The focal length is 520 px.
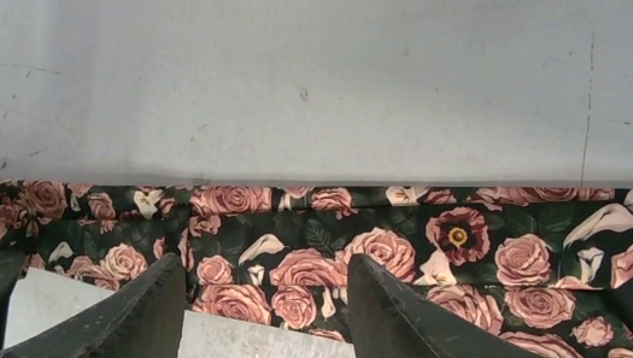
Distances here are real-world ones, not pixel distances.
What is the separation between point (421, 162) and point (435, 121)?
0.017 m

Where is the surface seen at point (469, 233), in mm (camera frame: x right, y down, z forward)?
(59, 21, 208)

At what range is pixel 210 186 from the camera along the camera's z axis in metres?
0.251

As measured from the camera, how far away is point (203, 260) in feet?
0.816

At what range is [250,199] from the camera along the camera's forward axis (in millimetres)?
242

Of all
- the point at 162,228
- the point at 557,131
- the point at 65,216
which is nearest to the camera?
the point at 557,131

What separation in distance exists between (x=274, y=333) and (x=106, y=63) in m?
0.168

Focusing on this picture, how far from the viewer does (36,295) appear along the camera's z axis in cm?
31.3

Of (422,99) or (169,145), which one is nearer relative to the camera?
(422,99)

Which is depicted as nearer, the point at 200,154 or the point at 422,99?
the point at 422,99

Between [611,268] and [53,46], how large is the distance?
0.960 ft

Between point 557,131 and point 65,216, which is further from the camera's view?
point 65,216

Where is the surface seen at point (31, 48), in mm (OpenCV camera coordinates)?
(-168, -77, 294)

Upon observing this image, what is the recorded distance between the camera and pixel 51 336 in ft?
0.277

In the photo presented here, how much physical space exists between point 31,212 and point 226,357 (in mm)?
149

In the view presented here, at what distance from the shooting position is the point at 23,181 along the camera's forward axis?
0.303 metres

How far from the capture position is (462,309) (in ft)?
0.698

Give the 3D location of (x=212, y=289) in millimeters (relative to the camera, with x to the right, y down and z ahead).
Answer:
(-52, 55, 253)

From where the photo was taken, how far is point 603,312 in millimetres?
197

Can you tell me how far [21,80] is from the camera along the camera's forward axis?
29.9 centimetres

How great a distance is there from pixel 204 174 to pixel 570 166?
160mm

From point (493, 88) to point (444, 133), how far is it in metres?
0.024

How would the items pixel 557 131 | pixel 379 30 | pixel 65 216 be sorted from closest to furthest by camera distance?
1. pixel 557 131
2. pixel 379 30
3. pixel 65 216
